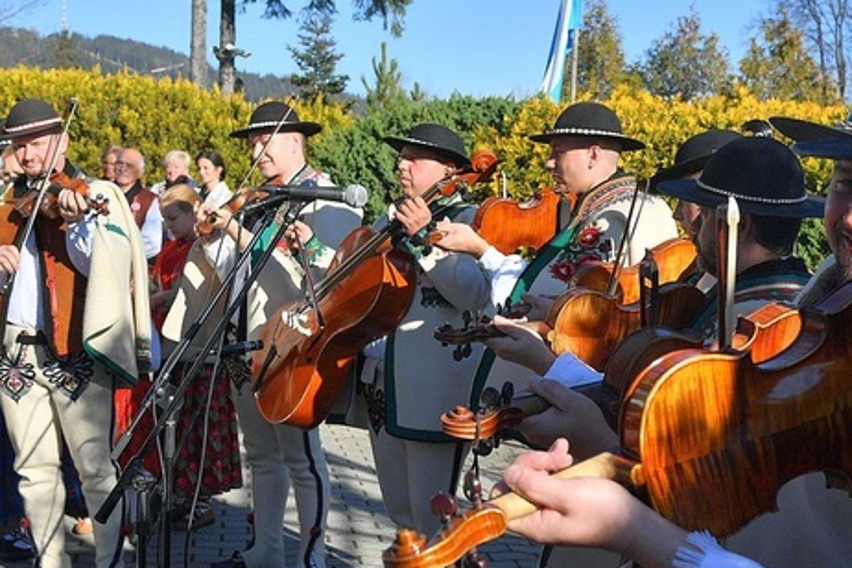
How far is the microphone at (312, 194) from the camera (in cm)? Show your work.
Edges: (256, 194), (367, 196)
Physical size across the line of sight ≈ 34.5 cm
Size in pixels = √((367 - 256)² + (196 - 194)²) = 111 px
Focal length ≈ 1170 px
Distance from the camera = focal length · physical size / size in pixels = 1170 · 34.5 / 111 = 363.6 cm
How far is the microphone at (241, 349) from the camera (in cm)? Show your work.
Edges: (220, 351), (263, 344)
Physical size across the line of sight ≈ 13.6 cm
Size in pixels = √((263 - 220)² + (351 - 344)²) = 44 px
Distance from the camera = focal length · physical size / size in pixels = 1170 · 13.6 / 44 = 361.6 cm
